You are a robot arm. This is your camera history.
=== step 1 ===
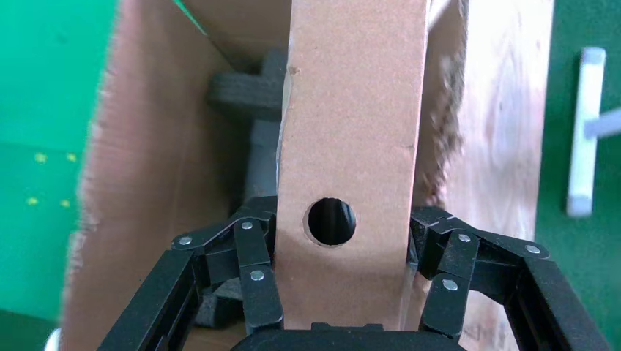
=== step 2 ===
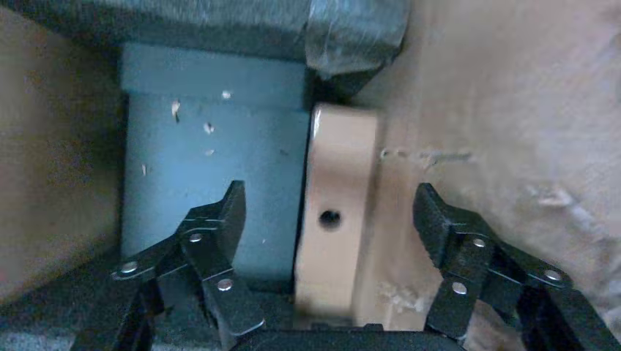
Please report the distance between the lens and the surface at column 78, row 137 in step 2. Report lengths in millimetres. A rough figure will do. 283
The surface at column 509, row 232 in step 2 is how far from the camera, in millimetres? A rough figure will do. 126
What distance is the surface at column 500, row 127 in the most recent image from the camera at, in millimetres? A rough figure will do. 132
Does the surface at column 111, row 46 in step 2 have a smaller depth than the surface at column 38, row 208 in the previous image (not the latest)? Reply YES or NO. YES.
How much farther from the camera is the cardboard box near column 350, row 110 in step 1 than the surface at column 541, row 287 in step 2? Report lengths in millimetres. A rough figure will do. 26
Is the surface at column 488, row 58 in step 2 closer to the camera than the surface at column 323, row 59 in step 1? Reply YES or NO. NO.
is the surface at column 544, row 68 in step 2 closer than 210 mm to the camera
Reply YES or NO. YES.
